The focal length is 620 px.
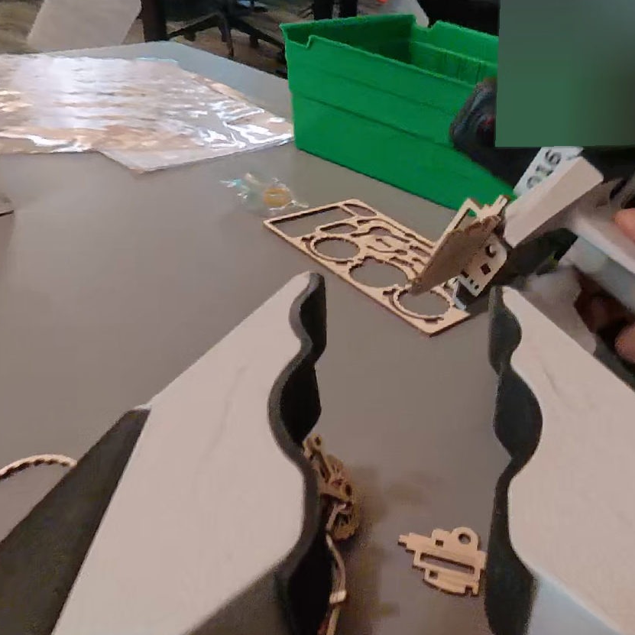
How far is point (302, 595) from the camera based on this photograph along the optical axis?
0.07 metres

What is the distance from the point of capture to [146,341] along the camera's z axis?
34.0 centimetres

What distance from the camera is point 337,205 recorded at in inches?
19.32

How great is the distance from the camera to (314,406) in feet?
0.36

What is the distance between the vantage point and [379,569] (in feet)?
0.75

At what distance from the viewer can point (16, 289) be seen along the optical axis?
374mm

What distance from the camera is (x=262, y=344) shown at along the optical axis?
0.369 feet

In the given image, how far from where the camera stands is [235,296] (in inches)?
14.98
